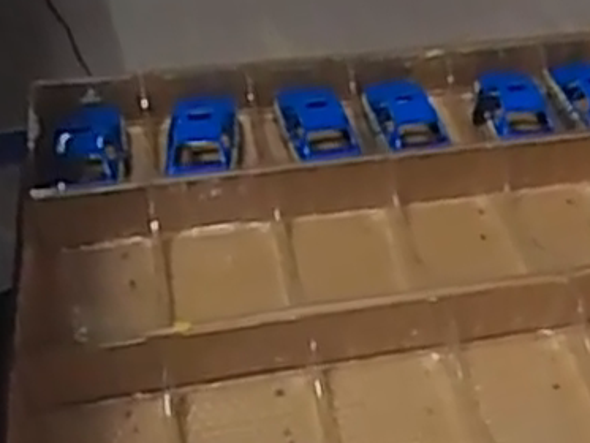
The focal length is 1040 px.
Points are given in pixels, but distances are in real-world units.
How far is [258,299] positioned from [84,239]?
12.6cm

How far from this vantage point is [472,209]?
2.503ft

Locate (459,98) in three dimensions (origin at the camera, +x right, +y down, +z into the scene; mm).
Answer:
(139, -104, 875)

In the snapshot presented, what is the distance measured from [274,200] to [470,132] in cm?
18.8

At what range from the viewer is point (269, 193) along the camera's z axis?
2.414 feet

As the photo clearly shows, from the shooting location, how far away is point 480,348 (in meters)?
0.640

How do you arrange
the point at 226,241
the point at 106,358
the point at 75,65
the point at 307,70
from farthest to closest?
the point at 75,65
the point at 307,70
the point at 226,241
the point at 106,358

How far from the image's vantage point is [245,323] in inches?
23.74

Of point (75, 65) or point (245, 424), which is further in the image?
point (75, 65)

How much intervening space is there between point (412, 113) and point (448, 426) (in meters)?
0.302

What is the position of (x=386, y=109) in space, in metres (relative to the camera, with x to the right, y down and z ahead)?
(0.074, -0.090, 0.839)

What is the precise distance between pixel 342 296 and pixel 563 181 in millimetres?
247

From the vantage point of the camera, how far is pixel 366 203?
2.450 feet

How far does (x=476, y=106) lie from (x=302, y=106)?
14.4 cm

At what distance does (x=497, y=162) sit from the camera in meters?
0.747

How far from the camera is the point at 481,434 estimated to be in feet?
1.901

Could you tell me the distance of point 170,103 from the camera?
83.2 centimetres

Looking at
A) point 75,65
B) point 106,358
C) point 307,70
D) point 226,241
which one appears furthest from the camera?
point 75,65

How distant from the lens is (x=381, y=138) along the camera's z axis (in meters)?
0.798

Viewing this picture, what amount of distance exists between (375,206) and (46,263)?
0.736 ft

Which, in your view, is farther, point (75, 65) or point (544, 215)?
point (75, 65)

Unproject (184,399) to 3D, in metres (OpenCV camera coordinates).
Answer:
(-0.064, 0.104, 0.619)

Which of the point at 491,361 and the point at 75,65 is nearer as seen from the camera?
the point at 491,361
